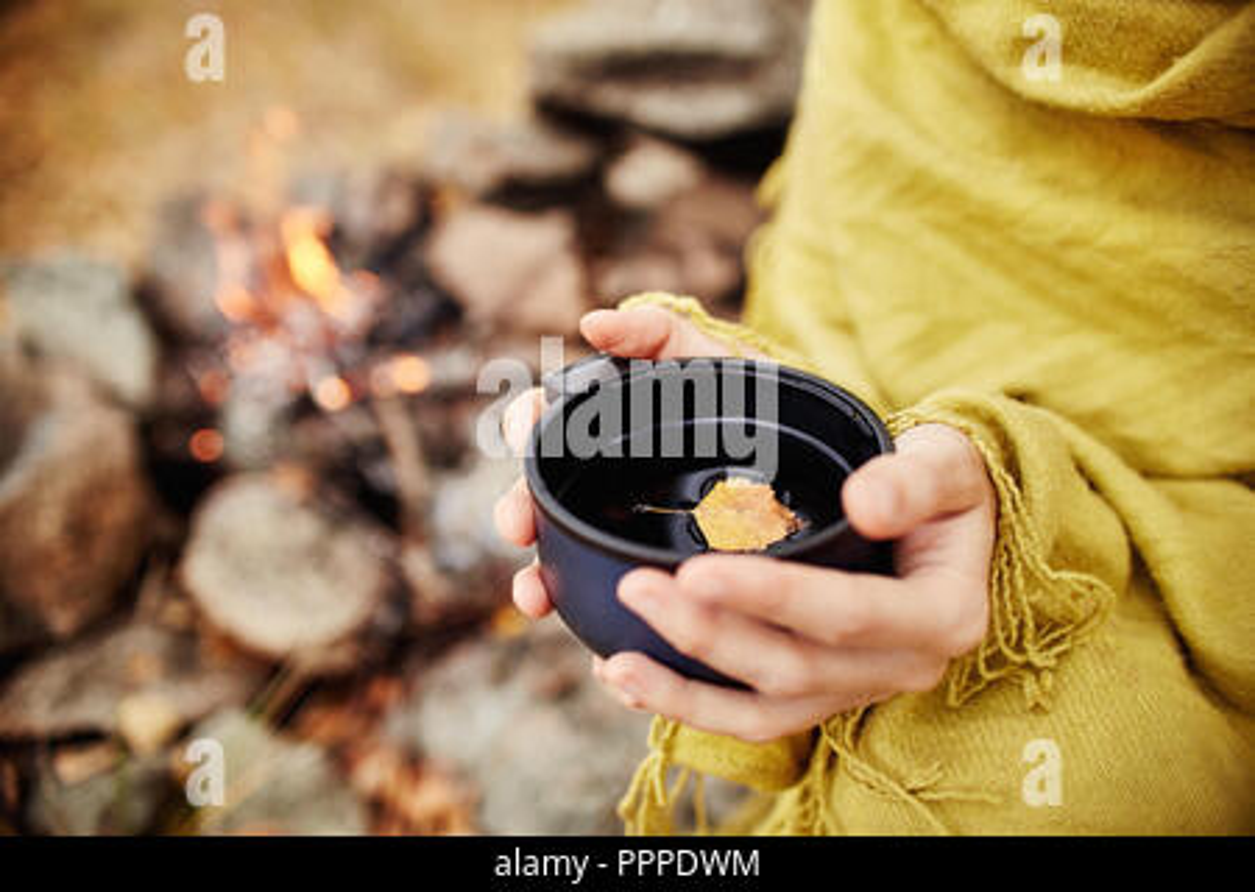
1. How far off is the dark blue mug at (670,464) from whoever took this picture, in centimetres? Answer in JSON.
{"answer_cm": 33.2}
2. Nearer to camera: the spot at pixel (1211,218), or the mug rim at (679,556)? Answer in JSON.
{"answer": "mug rim at (679,556)"}
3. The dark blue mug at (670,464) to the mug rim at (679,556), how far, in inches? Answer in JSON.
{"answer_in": 3.4}
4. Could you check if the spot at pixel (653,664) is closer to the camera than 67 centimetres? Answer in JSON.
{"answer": true}
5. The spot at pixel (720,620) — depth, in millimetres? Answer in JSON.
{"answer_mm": 258}
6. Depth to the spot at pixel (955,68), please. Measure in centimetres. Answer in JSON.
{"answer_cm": 39.2}
